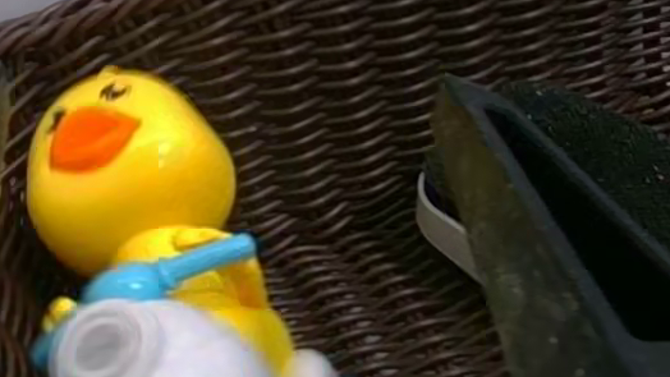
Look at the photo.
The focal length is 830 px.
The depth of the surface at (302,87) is 0.254 m.
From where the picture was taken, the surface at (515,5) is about 0.269 m away.
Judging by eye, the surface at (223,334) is 0.159 m from the camera.
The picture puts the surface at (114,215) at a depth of 0.180 m.
